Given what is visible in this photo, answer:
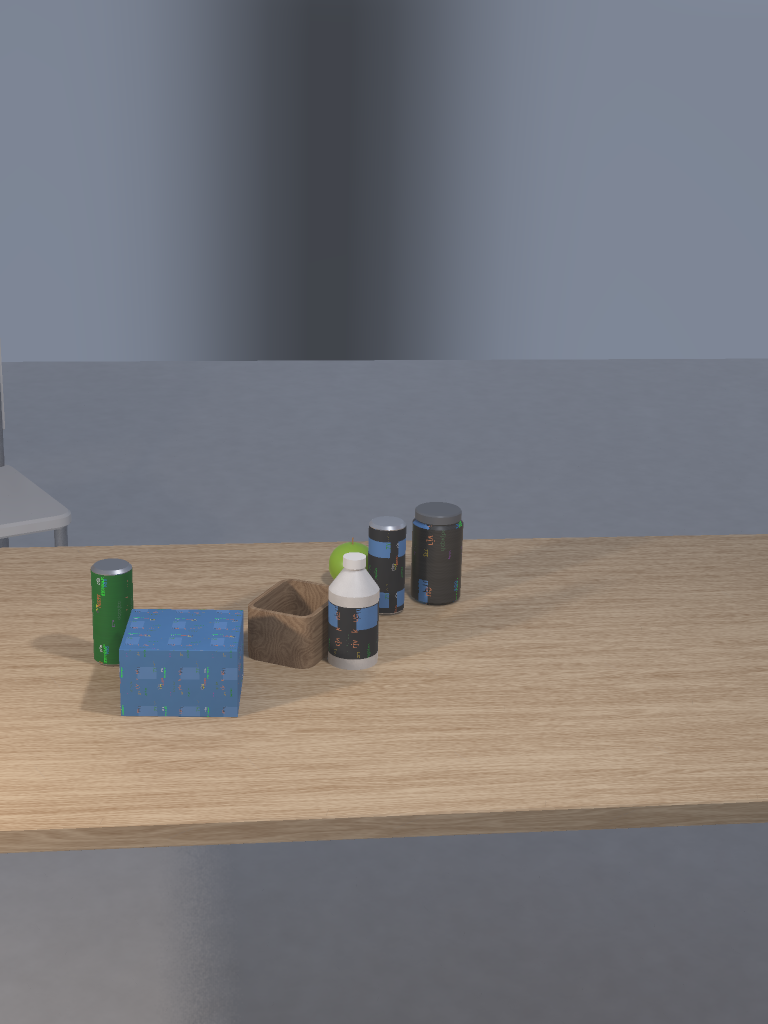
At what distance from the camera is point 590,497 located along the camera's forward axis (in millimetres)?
5014

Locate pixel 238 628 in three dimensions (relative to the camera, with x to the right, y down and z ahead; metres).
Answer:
(-0.181, 0.145, 1.995)

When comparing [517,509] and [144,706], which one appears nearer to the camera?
[144,706]

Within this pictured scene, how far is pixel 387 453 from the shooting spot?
17.771ft

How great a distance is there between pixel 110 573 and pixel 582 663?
633 mm

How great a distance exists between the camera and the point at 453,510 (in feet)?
7.539

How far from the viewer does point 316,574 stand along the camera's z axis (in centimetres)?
242.6

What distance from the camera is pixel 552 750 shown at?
1895 millimetres

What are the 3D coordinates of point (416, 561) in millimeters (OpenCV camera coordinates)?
(47, 71, 2306)

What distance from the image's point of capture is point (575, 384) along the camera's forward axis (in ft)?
20.964

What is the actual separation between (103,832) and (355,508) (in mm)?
3175

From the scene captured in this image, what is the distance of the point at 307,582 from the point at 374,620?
0.146m

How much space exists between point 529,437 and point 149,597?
3.452m

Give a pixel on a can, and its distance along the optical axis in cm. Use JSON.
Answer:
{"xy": [388, 561], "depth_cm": 224.8}

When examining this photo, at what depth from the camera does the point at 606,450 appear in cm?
551.4

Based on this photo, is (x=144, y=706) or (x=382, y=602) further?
(x=382, y=602)

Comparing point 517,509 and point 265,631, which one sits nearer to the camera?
point 265,631

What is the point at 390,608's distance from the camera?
227.1cm

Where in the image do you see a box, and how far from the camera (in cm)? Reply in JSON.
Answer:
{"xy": [182, 663], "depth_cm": 193.3}
